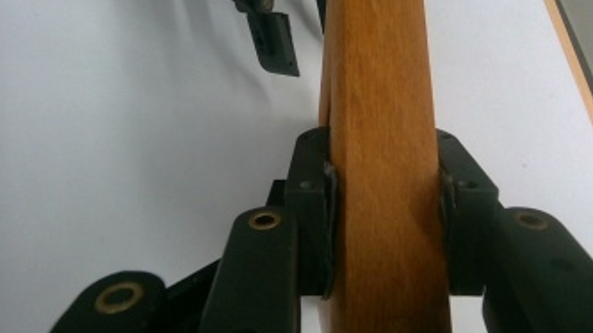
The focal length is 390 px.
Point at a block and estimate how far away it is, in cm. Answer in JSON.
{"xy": [383, 102], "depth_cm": 8.7}
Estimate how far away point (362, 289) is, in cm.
7.6
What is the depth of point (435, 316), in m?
0.08
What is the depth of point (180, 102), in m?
0.23
